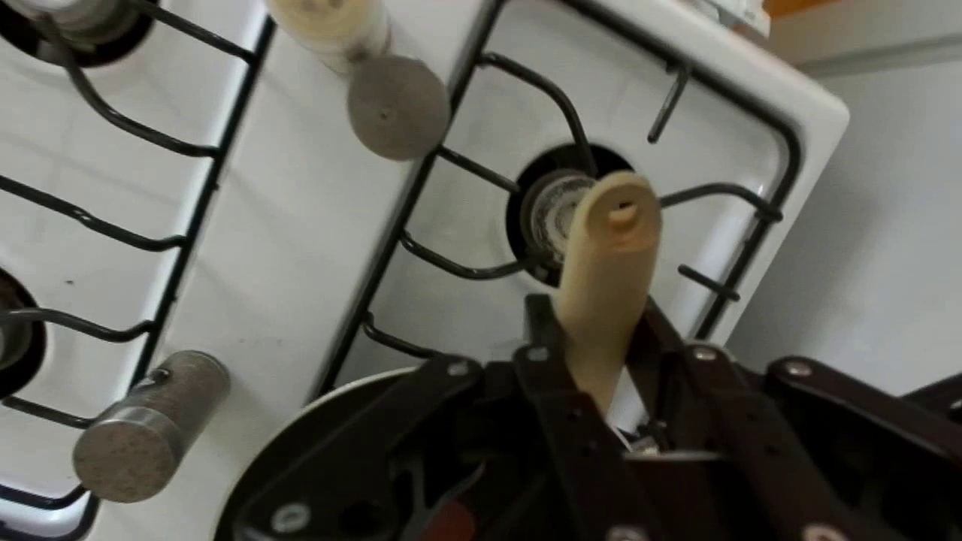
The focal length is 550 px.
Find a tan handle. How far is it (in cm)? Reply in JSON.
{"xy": [616, 222], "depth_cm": 12.9}
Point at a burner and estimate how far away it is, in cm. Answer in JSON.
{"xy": [556, 182], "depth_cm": 36.5}
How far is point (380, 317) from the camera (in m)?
0.366
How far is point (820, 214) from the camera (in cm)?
47.8
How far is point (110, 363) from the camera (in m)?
0.357
